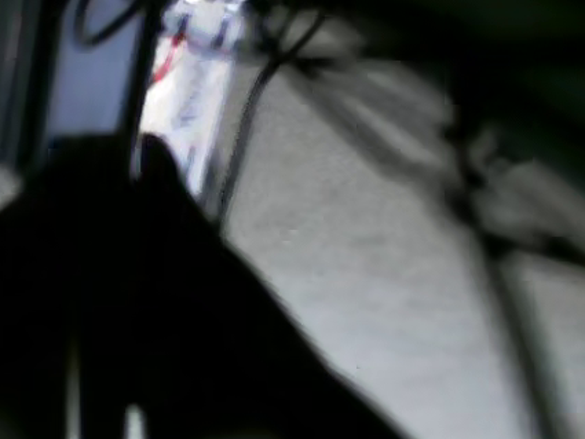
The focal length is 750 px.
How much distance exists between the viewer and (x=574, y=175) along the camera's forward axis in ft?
0.625

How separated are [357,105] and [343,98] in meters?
0.016

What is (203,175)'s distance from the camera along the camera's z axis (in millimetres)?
632

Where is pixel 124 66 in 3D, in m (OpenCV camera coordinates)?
(-0.127, -0.116, 0.558)

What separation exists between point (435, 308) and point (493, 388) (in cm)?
16.7

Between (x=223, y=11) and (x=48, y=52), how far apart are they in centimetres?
13.2

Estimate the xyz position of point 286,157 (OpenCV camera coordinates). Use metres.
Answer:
(-0.009, -0.056, 0.712)

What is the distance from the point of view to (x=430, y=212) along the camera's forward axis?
80.2cm

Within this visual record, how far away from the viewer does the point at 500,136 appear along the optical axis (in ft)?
0.694

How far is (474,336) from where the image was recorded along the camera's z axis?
917 millimetres

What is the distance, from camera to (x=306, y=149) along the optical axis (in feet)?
2.344

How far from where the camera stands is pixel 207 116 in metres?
0.598

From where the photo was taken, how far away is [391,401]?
933 millimetres

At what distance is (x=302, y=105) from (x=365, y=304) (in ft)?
0.831

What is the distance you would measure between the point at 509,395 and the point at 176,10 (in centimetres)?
66.7

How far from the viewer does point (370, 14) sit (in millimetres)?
263

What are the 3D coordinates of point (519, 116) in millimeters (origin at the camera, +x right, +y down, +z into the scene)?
(54, -25, 205)
